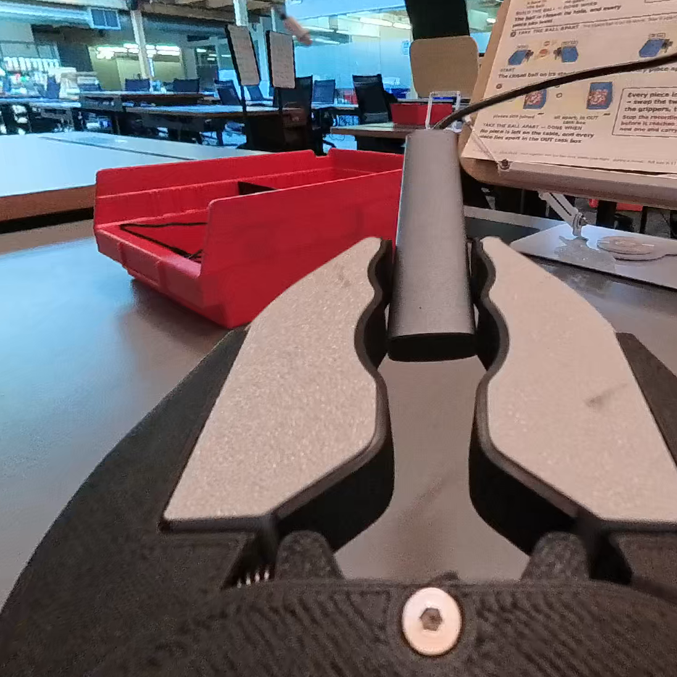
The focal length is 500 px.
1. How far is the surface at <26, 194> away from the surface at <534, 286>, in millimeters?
792 millimeters.
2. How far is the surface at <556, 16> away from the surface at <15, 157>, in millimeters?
1112 millimeters.
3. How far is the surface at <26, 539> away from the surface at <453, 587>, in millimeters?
236 millimeters.
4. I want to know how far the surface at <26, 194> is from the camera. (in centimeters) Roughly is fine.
73 centimeters.
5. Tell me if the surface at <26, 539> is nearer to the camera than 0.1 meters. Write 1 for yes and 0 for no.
0
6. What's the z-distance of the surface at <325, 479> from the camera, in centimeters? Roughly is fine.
7 centimeters.
